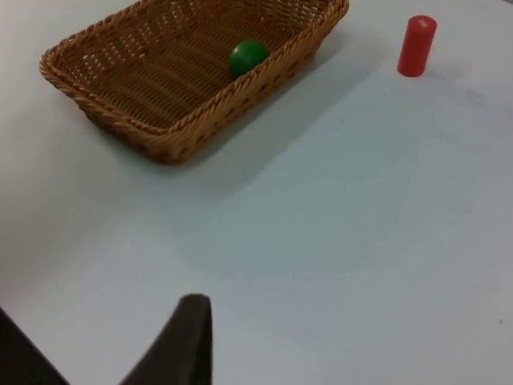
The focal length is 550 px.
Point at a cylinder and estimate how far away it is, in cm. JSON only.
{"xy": [416, 44], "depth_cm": 57.8}
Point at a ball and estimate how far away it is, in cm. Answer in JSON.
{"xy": [249, 57], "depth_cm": 55.8}
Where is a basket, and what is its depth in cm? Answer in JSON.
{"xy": [178, 144], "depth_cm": 48.0}
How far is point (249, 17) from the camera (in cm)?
67.9
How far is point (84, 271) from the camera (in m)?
0.450
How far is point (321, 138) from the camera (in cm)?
54.8
